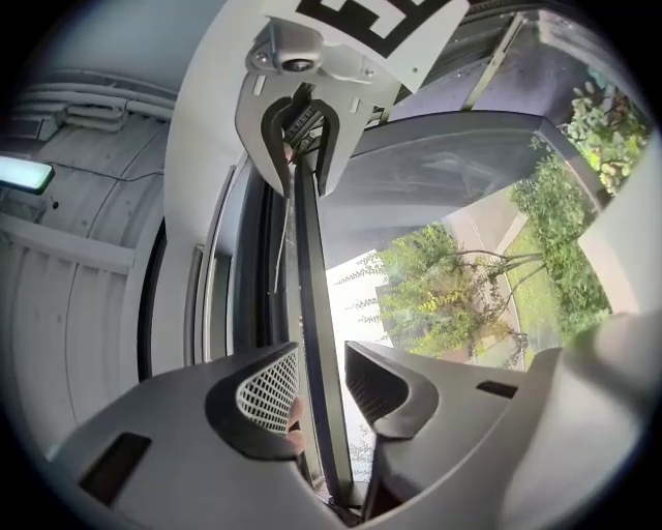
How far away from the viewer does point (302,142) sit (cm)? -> Point (302,142) sits about 28.9 cm away.
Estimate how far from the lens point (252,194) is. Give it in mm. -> The depth is 240 mm.
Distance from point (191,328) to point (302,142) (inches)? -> ~32.0 in
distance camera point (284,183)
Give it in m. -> Around 0.136 m.
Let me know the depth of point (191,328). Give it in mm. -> I'd estimate 530 mm.
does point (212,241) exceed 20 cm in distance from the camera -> yes
